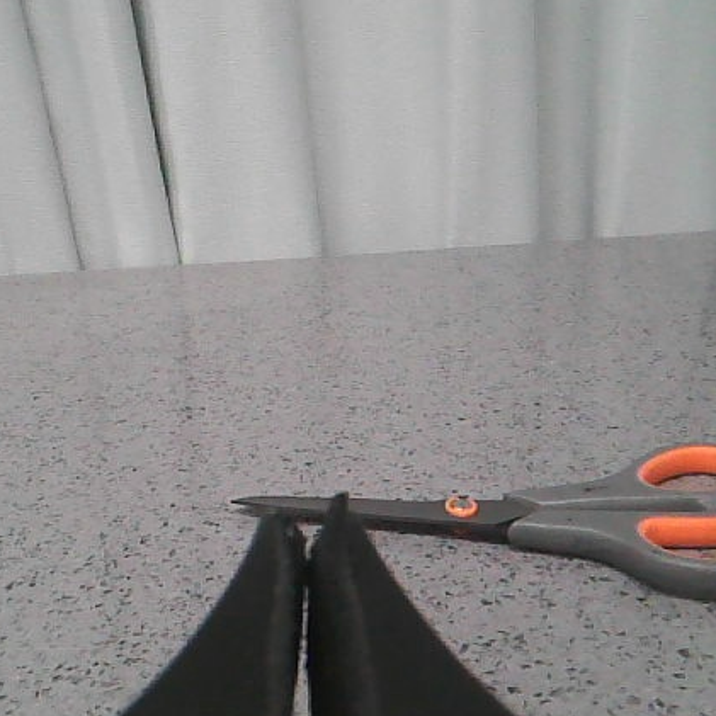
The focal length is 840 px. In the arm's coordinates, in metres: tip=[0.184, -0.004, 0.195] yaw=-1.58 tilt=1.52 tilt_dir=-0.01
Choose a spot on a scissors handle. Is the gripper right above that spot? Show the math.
Scissors handle: pixel (631, 541)
Going straight down, the gripper lands: below the image
Gap right in the image ≈ 0.096 m
Gap up in the image ≈ 0.117 m
Image right, in the arm's axes = (cos(yaw), sin(yaw)) = (cos(-1.58), sin(-1.58)) = (-0.009, -1.000)
Image up, in the arm's axes = (-sin(yaw), cos(yaw)) = (1.000, -0.009)
Move = gap right · image right + gap up · image up = 0.096 · (-0.009, -1.000) + 0.117 · (1.000, -0.009) = (0.116, -0.097) m
New position = tip + move = (0.184, -0.004) + (0.116, -0.097) = (0.300, -0.101) m
Length of the move = √(0.116² + (-0.097)²) = 0.151 m
Lined up (within 0.02 m)? 0.151 ≥ 0.02, so no
